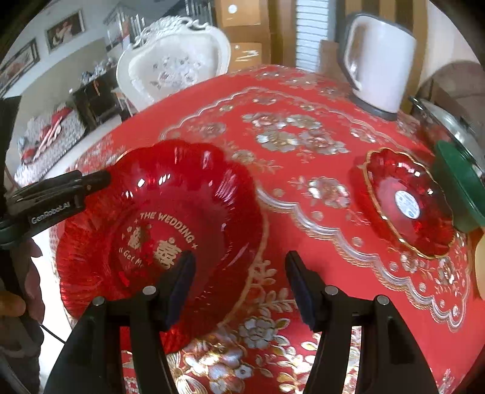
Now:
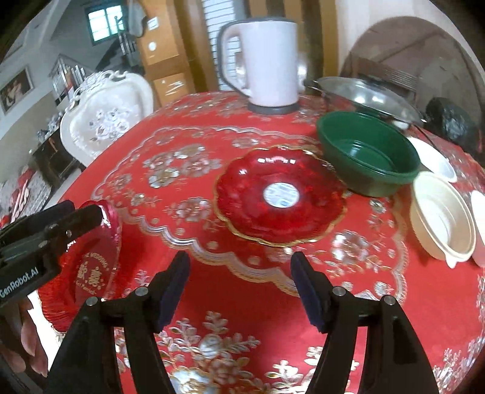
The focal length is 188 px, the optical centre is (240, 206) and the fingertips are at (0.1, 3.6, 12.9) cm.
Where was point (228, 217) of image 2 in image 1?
[384, 213]
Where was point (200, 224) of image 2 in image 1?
[341, 212]
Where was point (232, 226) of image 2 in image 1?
[393, 227]
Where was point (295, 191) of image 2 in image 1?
[416, 205]
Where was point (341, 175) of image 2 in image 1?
[448, 204]
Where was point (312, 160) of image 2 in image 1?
[429, 180]
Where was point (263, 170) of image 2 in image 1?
[393, 173]
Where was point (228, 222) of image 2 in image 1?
[387, 220]
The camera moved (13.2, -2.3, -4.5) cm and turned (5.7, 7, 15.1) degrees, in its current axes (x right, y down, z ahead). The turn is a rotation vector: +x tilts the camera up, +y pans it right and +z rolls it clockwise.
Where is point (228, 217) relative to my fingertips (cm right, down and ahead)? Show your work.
Same point in image 1: (384, 213)
Lens distortion: too large to triangulate
Depth ≈ 19.8 cm
Right of the camera = (x - centre x) * depth / focal length = (228 - 240) * 19.8 / 188 = -1.3 cm
Down from the camera = (y - centre y) * depth / focal length = (217 - 206) * 19.8 / 188 = 1.2 cm
Offset = (right, down, depth) - fingertips = (-1.3, 1.2, 19.8) - (0.1, 3.6, 12.9) = (-1.4, -2.4, 6.9) cm
Between the fingers? no
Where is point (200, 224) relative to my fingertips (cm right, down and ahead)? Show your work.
Same point in image 1: (341, 212)
Lens distortion: too large to triangulate
Depth ≈ 23.0 cm
Right of the camera = (x - centre x) * depth / focal length = (200 - 240) * 23.0 / 188 = -4.9 cm
Down from the camera = (y - centre y) * depth / focal length = (224 - 206) * 23.0 / 188 = 2.2 cm
Offset = (right, down, depth) - fingertips = (-4.9, 2.2, 23.0) - (0.1, 3.6, 12.9) = (-5.0, -1.4, 10.1) cm
Between the fingers? no
